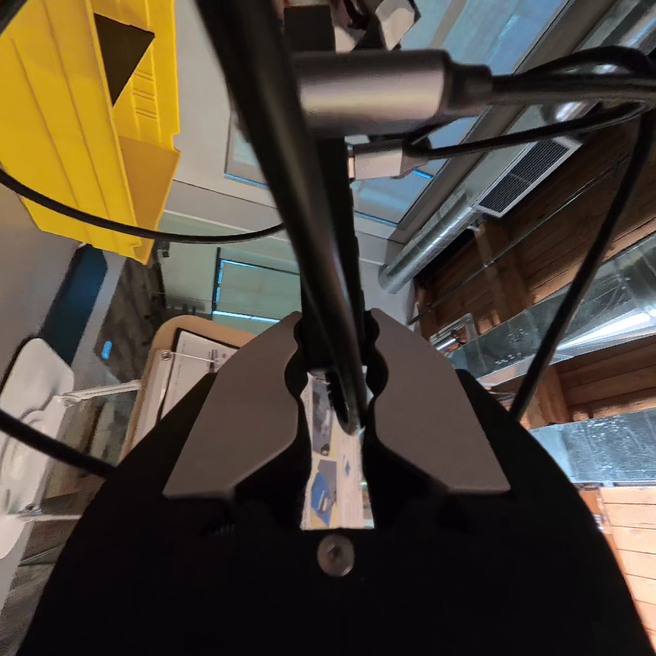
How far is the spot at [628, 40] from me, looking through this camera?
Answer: 1.69 m
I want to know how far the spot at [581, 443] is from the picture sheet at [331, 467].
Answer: 1.81 m
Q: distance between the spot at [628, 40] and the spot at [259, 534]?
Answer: 2.82 m
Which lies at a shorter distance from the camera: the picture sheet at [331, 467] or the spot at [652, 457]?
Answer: the picture sheet at [331, 467]
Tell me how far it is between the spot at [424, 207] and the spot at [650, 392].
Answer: 2.61 m
